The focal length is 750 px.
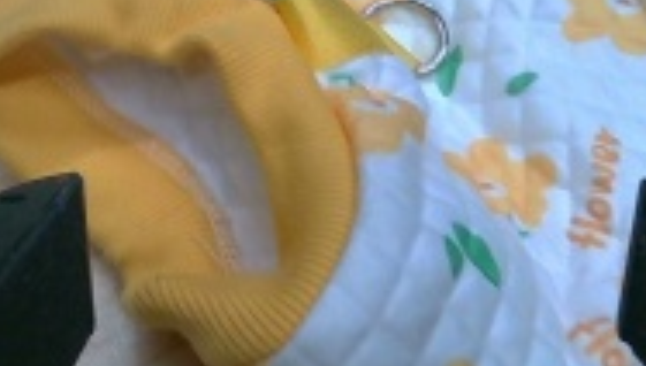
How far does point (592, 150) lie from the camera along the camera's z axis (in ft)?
0.572

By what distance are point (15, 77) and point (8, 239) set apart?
0.102 m

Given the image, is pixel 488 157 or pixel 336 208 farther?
pixel 488 157

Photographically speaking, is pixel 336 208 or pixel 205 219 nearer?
pixel 336 208

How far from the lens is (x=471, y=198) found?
150 mm

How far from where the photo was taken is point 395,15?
20.6 cm

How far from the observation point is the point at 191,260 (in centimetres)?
15.7

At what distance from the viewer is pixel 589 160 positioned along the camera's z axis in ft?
0.570

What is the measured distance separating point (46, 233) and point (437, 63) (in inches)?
5.39

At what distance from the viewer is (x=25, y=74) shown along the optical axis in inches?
6.62

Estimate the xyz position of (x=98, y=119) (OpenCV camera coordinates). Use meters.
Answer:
(-0.054, -0.015, 0.177)

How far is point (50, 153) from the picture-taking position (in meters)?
0.168

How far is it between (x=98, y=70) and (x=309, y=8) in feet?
0.170

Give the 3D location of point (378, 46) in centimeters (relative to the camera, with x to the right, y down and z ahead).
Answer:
(1.2, -3.0, 16.7)

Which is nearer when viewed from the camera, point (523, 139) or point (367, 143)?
point (367, 143)

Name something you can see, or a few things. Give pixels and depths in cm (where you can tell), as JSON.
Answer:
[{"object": "garment", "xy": [450, 112], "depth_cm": 19.5}, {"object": "metal ring", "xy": [412, 29]}]

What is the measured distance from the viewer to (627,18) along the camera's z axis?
190 millimetres

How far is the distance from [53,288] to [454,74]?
0.453 ft
